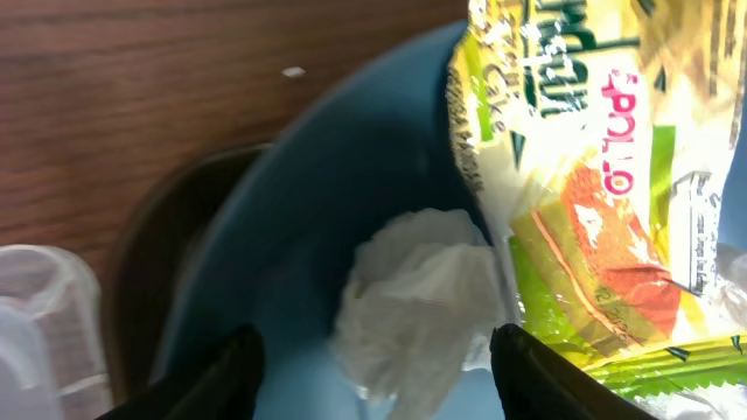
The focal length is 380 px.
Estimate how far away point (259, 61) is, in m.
0.136
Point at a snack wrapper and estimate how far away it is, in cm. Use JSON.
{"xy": [595, 85], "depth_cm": 8.2}
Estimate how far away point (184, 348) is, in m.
0.076
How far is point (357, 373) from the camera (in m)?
0.098
